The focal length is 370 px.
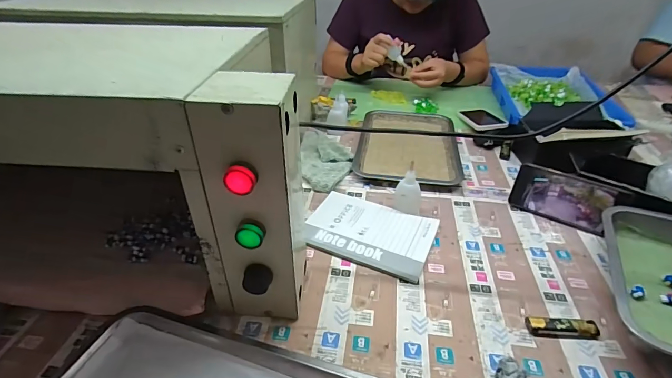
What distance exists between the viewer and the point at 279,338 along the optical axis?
0.433 meters

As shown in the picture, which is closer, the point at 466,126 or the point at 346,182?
the point at 346,182

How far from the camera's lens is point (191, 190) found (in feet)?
1.171

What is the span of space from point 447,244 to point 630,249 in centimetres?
25.0

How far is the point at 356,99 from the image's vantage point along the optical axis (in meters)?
1.005

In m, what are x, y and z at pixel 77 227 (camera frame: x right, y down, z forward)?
(-0.385, 0.057, 0.549)

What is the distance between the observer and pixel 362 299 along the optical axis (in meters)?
0.481

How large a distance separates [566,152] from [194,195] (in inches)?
23.54

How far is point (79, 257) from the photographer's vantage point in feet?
1.742

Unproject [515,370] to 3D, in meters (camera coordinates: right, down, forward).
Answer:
(0.190, 0.193, 0.391)

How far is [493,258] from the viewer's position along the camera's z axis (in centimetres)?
54.4

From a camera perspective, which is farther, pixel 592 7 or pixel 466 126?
pixel 592 7

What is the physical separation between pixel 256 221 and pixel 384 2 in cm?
87.5

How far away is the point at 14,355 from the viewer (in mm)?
416

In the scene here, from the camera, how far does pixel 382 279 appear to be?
508mm

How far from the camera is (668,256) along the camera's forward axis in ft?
1.682

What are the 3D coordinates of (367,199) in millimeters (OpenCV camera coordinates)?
(57, 18, 661)

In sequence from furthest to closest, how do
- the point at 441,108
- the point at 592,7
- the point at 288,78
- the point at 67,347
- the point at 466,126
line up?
the point at 592,7, the point at 441,108, the point at 466,126, the point at 67,347, the point at 288,78

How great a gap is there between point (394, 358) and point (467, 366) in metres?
0.082

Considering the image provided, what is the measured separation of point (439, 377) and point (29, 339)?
47.1 centimetres

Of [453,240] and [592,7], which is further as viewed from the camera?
[592,7]

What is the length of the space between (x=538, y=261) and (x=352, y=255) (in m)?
0.272

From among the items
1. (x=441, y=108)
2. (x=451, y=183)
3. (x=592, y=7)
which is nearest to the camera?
(x=451, y=183)
